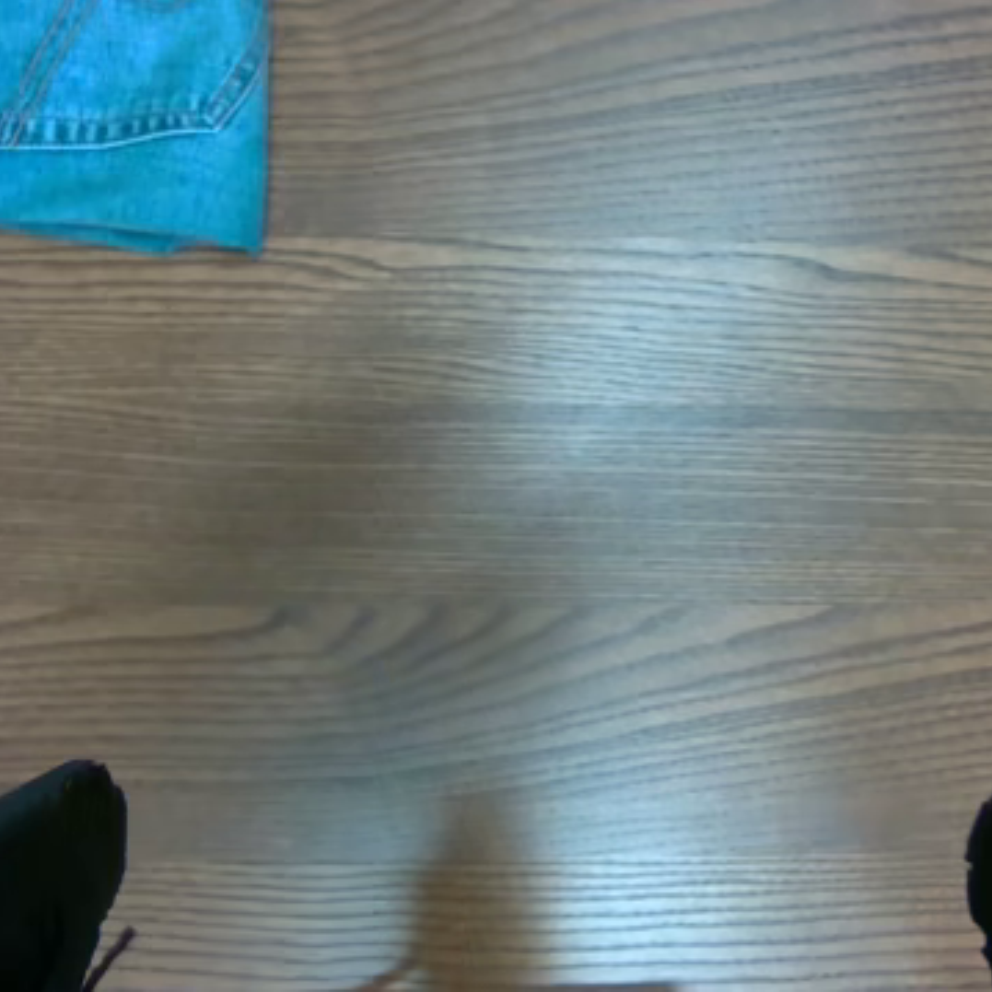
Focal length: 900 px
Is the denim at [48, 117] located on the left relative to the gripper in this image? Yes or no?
Yes.
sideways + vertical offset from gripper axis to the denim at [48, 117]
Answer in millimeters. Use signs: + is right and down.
-197, -52
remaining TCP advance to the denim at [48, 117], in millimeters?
306
